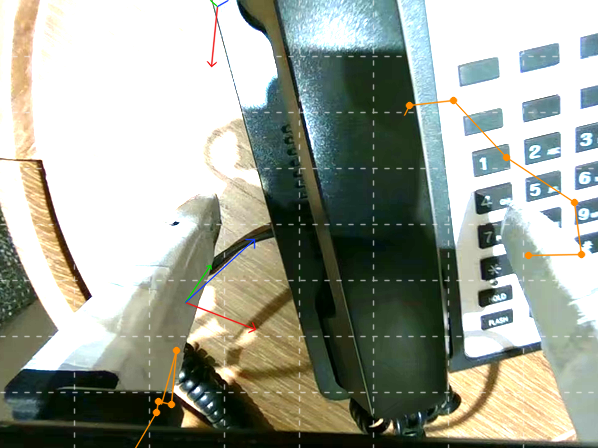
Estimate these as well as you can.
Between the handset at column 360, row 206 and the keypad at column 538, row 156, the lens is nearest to the handset.
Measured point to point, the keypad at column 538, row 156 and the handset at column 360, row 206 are 3.1 in apart.
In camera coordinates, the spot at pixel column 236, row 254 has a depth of 7.7 in.
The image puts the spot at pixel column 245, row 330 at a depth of 8.3 in.
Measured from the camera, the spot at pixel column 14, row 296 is 13.0 in away.
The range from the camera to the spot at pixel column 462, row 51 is 5.4 in.
